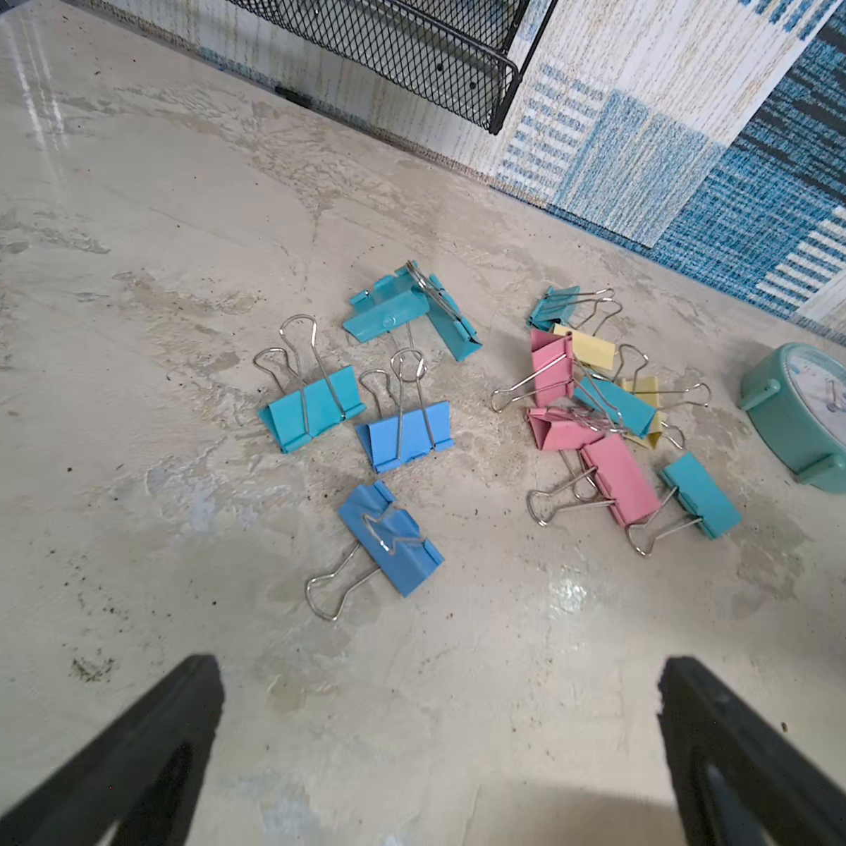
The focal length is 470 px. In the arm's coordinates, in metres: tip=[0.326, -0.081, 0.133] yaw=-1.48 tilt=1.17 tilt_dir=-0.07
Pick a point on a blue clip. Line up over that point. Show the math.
Blue clip: at (391, 539)
Spot straight below the gripper: (336, 743)
Gap right in the image ≈ 0.013 m
Gap up in the image ≈ 0.075 m
Image right, in the arm's axes = (cos(yaw), sin(yaw)) = (cos(-1.48), sin(-1.48)) = (0.091, -0.996)
Image up, in the arm's axes = (-sin(yaw), cos(yaw)) = (0.996, 0.091)
Move = gap right × image right + gap up × image up = 0.013 × (0.091, -0.996) + 0.075 × (0.996, 0.091) = (0.076, -0.006) m
Target = tip + move = (0.326, -0.081) + (0.076, -0.006) = (0.402, -0.087) m
Length of the move = √(0.076² + (-0.006)²) = 0.076 m
Lined up before moving (within 0.02 m)? 0.076 ≥ 0.02, so no
